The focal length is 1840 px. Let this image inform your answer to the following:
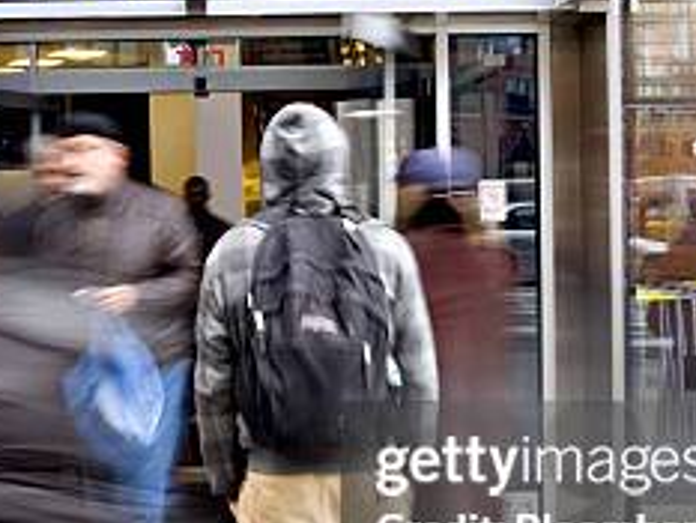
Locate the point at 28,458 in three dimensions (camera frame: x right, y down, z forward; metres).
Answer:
(-0.52, 0.32, 2.98)

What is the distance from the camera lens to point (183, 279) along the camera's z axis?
6.12 m

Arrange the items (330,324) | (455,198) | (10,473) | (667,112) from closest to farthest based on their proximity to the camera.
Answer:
(10,473) < (330,324) < (455,198) < (667,112)

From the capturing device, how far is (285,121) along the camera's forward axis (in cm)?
470

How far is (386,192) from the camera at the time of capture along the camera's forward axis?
8260 millimetres

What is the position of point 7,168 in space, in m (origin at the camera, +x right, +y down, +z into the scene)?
(-1.51, -0.41, 8.06)

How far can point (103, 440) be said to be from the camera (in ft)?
12.0

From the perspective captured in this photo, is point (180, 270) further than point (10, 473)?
Yes

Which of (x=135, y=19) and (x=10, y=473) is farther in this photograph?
(x=135, y=19)

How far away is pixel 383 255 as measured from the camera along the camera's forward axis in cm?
476

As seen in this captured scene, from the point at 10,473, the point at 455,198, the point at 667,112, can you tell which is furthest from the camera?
the point at 667,112

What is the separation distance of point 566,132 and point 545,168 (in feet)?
0.58

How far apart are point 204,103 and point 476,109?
119cm

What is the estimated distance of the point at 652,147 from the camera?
25.1 ft

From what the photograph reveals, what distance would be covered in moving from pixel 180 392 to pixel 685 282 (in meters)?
2.37

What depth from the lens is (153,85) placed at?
8.08 meters

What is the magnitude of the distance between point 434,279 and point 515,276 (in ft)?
7.54

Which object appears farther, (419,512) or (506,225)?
(506,225)

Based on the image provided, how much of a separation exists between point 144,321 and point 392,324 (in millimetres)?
1421

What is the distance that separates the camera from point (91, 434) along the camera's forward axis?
3508mm

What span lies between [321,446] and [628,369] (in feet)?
10.5

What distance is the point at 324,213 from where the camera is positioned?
15.3 feet

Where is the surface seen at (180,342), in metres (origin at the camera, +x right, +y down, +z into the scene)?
(-0.57, 0.28, 6.29)
